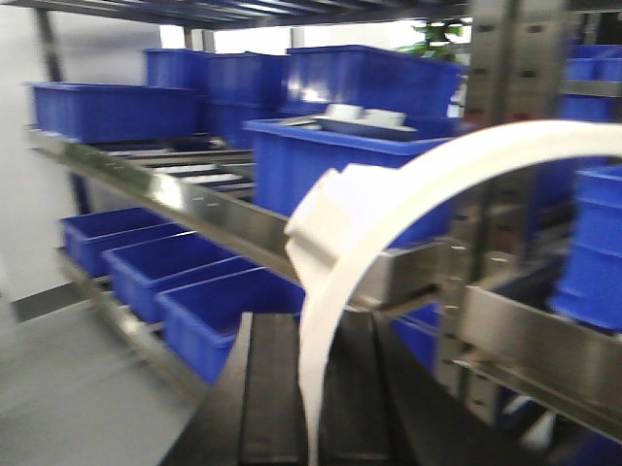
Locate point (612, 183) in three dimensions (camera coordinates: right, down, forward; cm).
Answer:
(31.0, -3.7, 48.8)

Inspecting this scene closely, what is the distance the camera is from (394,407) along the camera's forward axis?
0.253 feet

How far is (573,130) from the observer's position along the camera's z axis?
93 millimetres

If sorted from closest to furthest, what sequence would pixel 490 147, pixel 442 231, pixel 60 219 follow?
pixel 490 147 < pixel 442 231 < pixel 60 219

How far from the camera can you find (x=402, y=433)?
71 mm

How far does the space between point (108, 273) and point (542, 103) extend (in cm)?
164.8

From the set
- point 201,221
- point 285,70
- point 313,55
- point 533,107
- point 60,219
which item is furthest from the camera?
point 60,219

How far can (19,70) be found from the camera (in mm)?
1844

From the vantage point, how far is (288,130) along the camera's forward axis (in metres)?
0.767

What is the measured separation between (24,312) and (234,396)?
2434mm

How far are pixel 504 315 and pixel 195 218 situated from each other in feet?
1.817

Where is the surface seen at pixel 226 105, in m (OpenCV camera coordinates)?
(-0.273, -0.392, 1.658)

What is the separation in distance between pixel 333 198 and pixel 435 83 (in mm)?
1273

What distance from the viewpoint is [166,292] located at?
139.2 centimetres

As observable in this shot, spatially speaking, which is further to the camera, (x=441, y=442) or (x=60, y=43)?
(x=60, y=43)

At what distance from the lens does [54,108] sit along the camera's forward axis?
154.7 cm

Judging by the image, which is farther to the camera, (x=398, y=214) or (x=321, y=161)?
(x=321, y=161)

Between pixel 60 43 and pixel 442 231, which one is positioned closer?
pixel 442 231

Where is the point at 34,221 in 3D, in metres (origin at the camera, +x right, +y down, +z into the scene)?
(-1.033, 0.010, 1.852)

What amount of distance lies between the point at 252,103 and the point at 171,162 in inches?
17.13

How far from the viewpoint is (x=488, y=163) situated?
0.287 ft

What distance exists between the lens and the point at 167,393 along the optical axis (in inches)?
68.76
